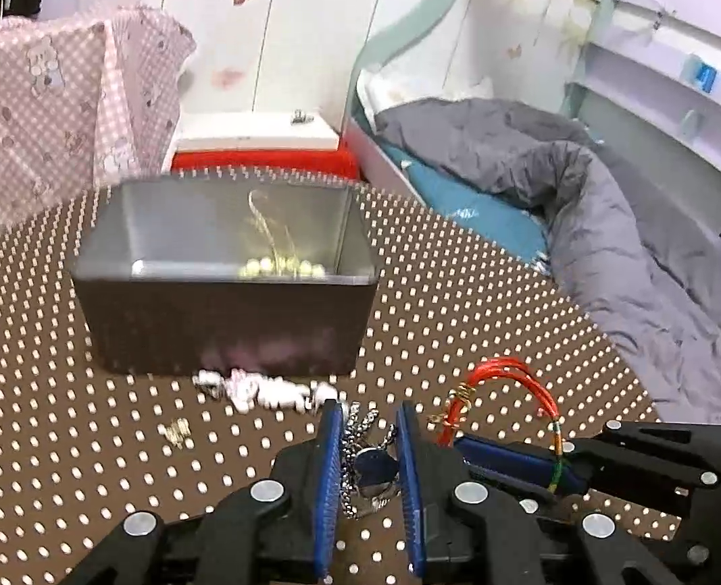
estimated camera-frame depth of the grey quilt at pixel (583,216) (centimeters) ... 79.8
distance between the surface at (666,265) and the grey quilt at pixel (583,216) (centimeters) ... 35.6
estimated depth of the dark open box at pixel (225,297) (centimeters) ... 17.1
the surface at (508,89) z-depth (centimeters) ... 167.4
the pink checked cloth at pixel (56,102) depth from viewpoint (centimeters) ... 61.7
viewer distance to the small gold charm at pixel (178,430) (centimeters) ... 17.5
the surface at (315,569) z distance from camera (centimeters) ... 6.2
